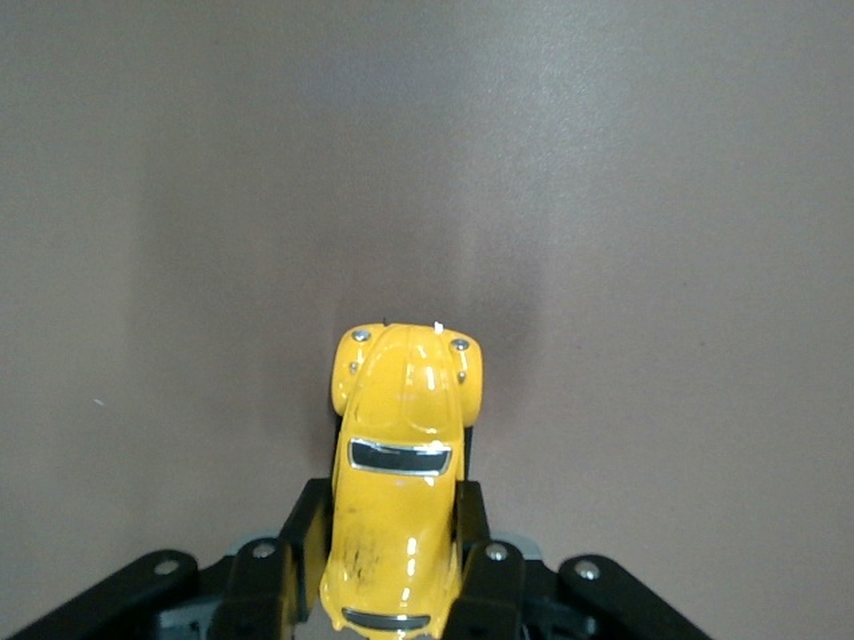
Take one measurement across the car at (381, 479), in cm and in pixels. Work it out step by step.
Actual size ~ 3.5 cm
Edge pixels: (333, 477), (455, 484)
Size in pixels = sqrt((455 - 333)**2 + (484 - 477)**2) = 122 px
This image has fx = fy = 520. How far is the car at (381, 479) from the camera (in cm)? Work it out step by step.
Distance from the camera = focal length * actual size / size in pixels = 520 * 3.5 / 122 = 14.9 cm
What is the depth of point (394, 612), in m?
0.14
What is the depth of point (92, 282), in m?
0.18
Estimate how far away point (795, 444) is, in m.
0.18
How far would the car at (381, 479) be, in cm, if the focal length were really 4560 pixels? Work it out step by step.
Distance from the camera = focal length * actual size / size in pixels = 4560 * 3.5 / 122 = 130.8 cm
